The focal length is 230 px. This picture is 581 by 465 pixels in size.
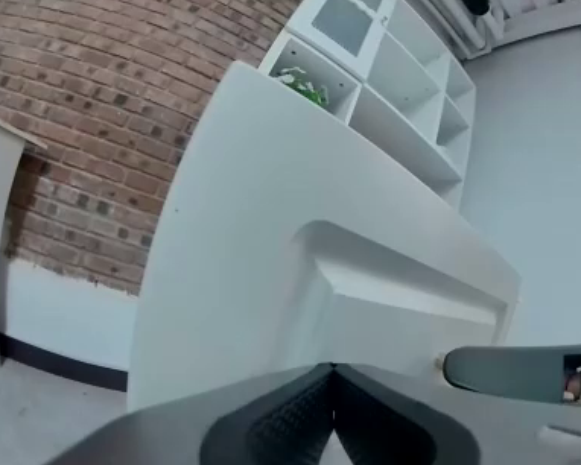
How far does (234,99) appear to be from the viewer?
3.92 inches

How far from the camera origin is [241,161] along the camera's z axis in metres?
0.101

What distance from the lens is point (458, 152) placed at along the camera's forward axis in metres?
0.965

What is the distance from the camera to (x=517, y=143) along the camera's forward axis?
3.111 feet

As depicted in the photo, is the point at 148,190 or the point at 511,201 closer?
the point at 148,190

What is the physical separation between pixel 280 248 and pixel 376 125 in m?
0.939

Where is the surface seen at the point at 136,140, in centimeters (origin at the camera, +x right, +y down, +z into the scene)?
(-52.8, -31.5, 71.3)

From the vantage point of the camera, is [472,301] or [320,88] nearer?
[472,301]

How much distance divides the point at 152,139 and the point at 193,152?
0.821 m

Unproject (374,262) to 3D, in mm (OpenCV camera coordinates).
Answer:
(47, 16, 120)

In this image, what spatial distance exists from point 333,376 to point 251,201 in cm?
8.8

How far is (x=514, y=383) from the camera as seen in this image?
0.069 m

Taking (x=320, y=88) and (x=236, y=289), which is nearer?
(x=236, y=289)

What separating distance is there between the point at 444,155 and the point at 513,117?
0.875 meters

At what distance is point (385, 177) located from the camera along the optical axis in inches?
4.50

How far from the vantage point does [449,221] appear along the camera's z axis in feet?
0.420

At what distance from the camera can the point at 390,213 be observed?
11.6cm

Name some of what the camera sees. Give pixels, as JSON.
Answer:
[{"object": "black skirting board", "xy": [60, 359]}]
